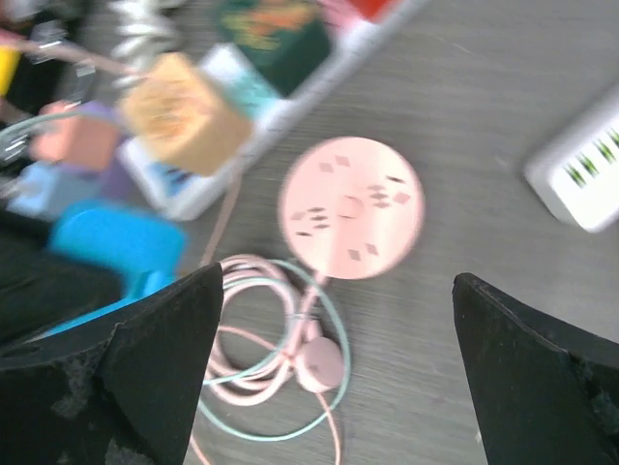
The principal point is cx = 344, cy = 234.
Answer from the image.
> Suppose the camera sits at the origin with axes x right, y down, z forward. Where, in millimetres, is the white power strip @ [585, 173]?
(145, -36, 250)
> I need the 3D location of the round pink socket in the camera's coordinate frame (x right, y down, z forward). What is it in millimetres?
(5, -25, 295)
